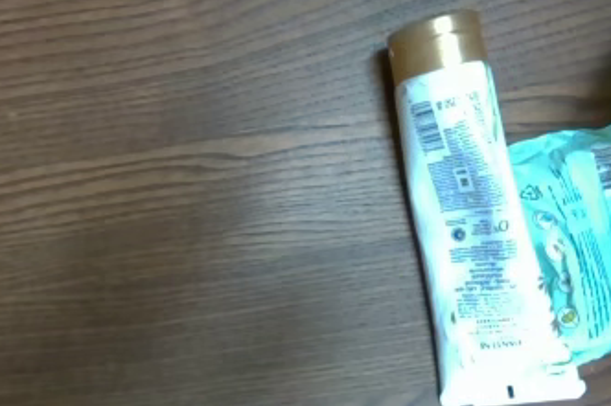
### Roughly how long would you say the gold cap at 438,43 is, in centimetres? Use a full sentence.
The span of the gold cap at 438,43 along its longest direction is 4.6 centimetres.

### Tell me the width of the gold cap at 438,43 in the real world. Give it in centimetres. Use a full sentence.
The physical width of the gold cap at 438,43 comes out to 2.5 centimetres.

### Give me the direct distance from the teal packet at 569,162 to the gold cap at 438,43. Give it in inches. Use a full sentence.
The distance separating the teal packet at 569,162 and the gold cap at 438,43 is roughly 3.8 inches.

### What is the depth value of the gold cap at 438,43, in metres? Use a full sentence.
In this image, the depth of the gold cap at 438,43 is roughly 0.293 metres.

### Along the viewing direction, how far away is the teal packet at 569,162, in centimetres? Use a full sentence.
Measured from the camera, the teal packet at 569,162 is 31.8 centimetres away.

